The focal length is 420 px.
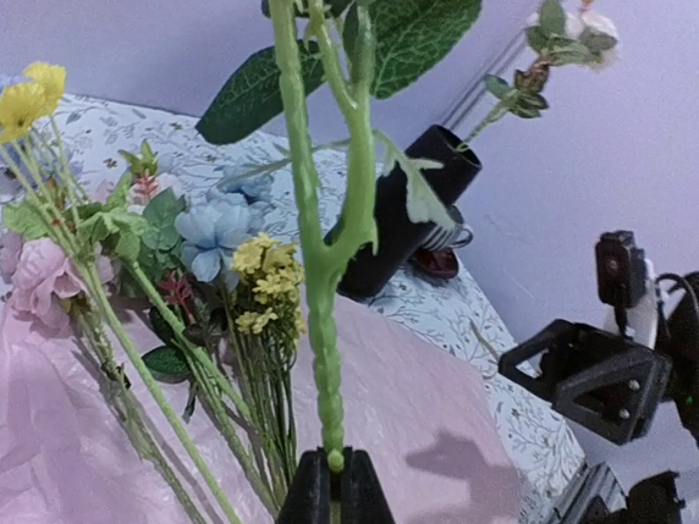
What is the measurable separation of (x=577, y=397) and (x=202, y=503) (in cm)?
25.6

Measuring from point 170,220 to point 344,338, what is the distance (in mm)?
216

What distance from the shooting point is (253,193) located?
419mm

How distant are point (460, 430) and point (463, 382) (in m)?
0.088

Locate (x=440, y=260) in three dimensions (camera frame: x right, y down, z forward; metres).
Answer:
(0.151, -0.002, 0.681)

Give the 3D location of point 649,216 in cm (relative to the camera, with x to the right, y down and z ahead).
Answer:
(50.8, -7.4, 57.8)

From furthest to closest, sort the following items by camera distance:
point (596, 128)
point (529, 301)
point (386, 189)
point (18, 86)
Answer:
point (529, 301) > point (596, 128) > point (386, 189) > point (18, 86)

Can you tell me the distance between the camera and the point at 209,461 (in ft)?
0.871

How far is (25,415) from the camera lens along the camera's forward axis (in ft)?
0.659

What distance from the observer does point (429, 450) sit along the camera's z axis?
38.6 centimetres

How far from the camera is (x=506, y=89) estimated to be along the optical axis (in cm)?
42.5

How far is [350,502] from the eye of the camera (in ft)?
0.229

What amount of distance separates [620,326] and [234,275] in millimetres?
298

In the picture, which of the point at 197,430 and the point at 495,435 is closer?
the point at 197,430

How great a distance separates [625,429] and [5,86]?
524mm

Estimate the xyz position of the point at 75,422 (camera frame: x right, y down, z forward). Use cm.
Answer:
(-18.2, 10.8, 22.2)

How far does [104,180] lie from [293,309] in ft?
0.833

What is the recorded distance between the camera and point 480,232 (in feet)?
2.672

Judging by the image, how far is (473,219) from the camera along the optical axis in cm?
82.5

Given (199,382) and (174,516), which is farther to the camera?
(199,382)

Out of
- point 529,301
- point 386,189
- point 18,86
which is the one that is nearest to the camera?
point 18,86

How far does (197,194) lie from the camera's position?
45.8cm

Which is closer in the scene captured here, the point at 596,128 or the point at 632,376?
the point at 632,376
